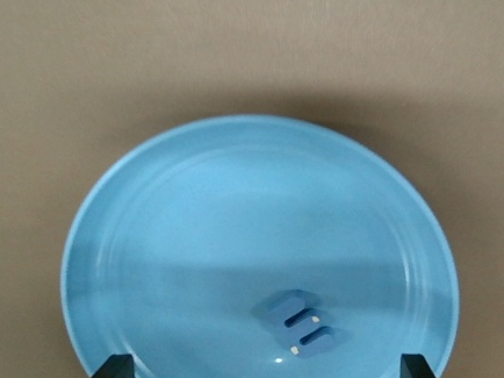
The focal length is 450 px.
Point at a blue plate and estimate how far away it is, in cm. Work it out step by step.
Location: (188, 212)
Edge pixels: (60, 291), (458, 291)
Size in the image = 458 - 60 = 398 px
Physical size: about 19.5 cm
Distance from the camera = focal length * physical size / size in the image = 450 * 19.5 / 398 = 22.0 cm
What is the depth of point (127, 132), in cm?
22.7
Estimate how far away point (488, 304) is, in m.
0.249
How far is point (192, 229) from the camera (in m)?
0.234
